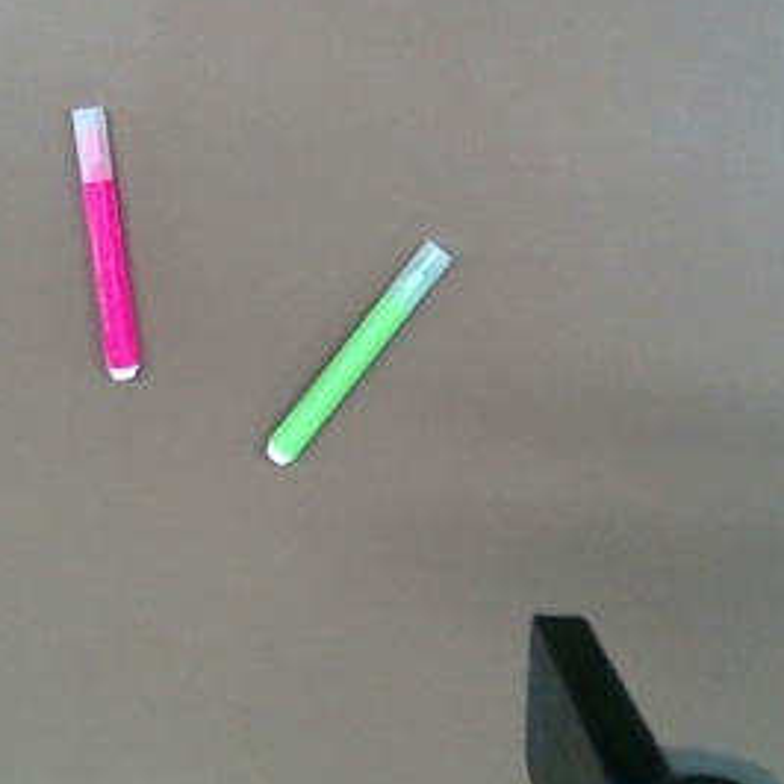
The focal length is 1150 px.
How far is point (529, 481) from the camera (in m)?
0.57
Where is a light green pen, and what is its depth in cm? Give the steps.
Pixel: (428, 266)
Opposite edges: (275, 458), (441, 248)
Span in the image = sqrt((441 - 275)**2 + (458 - 248)**2) = 268 px
Actual span ~ 13.1 cm
Depth = focal length * actual span / span in the image = 1150 * 13.1 / 268 = 56.2 cm
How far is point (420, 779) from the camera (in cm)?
59.1
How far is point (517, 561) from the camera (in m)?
0.58
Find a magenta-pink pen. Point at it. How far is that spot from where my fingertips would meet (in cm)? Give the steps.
Where the fingertips would meet: pixel (206, 643), depth ~ 16.4 cm
Magenta-pink pen: pixel (86, 122), depth ~ 54.8 cm
Forward = object depth - fingertip depth = 54.8 - 16.4 = 38.4 cm
Right of the fingertips ~ -8.2 cm
Down from the fingertips ~ -11.1 cm
Distance = sqrt(forward**2 + right**2 + down**2) = sqrt(38.4**2 + (-8.2)**2 + (-11.1)**2) = 40.8 cm
